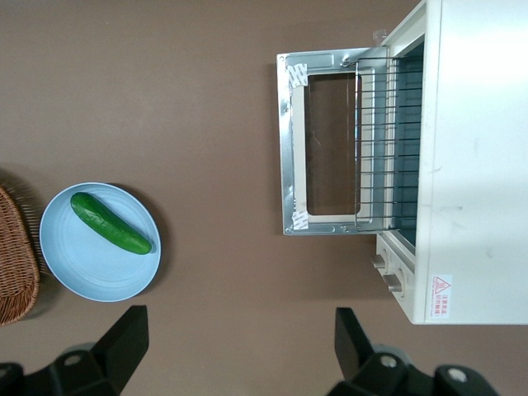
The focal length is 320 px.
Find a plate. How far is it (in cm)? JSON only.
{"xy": [100, 271], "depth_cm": 60.5}
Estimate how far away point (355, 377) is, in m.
0.087
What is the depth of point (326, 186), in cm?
56.1
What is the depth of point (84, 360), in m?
0.094
